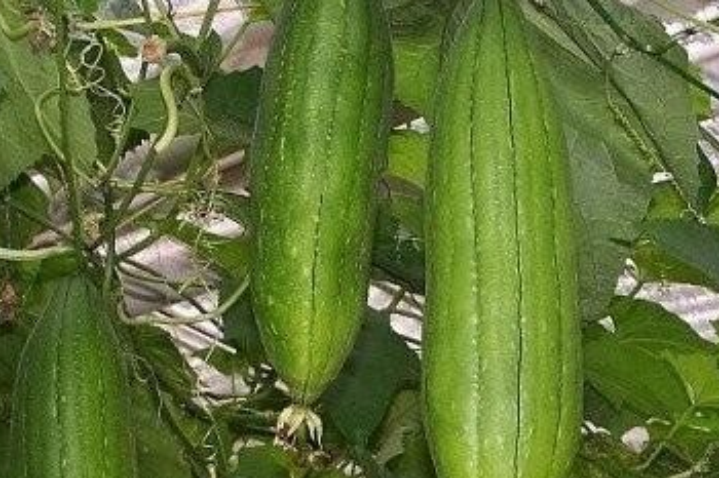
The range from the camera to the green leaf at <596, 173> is 2000 mm.
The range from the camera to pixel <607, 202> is 1985 mm.
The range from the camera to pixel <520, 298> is 1621 mm.
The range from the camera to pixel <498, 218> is 1641 mm.
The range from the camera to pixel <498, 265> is 1629 mm.
